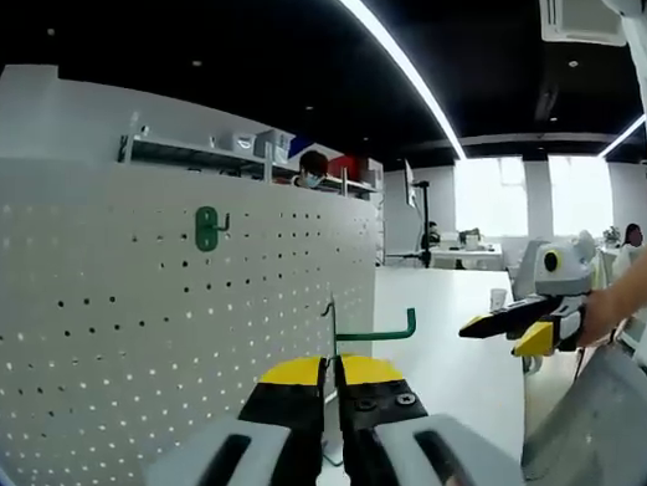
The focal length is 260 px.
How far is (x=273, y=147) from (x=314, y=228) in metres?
2.62

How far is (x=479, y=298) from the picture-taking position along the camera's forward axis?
1022 mm

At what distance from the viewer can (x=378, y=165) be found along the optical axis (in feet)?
17.45

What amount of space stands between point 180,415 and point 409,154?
5.73 meters

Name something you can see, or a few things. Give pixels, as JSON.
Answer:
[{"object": "green hook", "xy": [380, 336]}, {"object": "white pegboard", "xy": [111, 339]}]

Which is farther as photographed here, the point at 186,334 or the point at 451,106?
the point at 451,106

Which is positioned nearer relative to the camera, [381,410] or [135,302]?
[381,410]

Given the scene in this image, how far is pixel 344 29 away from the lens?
6.026ft

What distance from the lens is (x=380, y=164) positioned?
17.651ft

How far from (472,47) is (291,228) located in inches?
119.78

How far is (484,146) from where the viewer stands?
14.408 feet

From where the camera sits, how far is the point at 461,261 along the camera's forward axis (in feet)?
11.88

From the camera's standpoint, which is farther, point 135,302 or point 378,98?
point 378,98

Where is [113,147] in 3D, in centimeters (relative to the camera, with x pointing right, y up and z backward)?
(-202.3, 89.1, -179.6)

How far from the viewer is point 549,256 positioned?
222mm

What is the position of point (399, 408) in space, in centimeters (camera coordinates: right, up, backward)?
(2.1, -4.8, -6.2)

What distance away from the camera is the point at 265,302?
0.31 metres

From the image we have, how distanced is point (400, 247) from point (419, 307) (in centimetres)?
444.5
